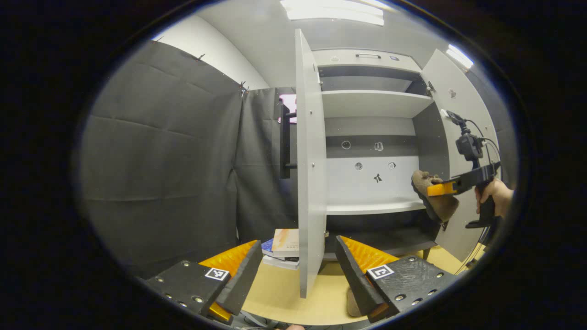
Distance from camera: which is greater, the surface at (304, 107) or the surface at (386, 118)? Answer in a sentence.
The more distant is the surface at (386, 118).
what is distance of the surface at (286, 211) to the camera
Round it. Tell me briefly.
106 centimetres or so.
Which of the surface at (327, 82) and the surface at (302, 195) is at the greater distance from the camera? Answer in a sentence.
It's the surface at (327, 82).
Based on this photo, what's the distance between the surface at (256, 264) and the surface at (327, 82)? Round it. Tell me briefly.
79 centimetres
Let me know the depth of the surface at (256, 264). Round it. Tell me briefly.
Somewhere near 12 centimetres.
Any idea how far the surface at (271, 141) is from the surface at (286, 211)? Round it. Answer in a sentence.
It comes to 61 centimetres.
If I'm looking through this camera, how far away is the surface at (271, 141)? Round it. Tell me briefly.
107 centimetres from the camera.
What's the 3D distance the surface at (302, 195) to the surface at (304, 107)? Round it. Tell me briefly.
approx 14 centimetres
